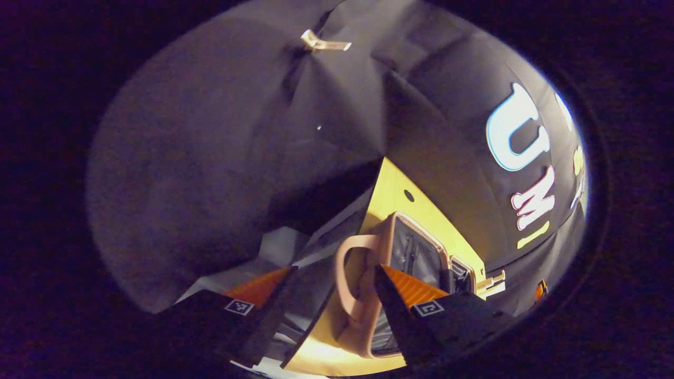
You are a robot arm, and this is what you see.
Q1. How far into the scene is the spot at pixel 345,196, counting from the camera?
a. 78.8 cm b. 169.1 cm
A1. a. 78.8 cm

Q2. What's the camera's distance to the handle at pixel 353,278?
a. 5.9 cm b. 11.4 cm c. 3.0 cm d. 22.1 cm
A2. d. 22.1 cm

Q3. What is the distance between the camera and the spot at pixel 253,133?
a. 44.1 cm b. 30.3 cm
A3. b. 30.3 cm

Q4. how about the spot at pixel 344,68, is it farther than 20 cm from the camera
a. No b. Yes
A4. b. Yes

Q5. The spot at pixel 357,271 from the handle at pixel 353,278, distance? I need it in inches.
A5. 0.6 in

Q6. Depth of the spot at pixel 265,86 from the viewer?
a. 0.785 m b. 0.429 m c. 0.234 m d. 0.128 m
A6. c. 0.234 m

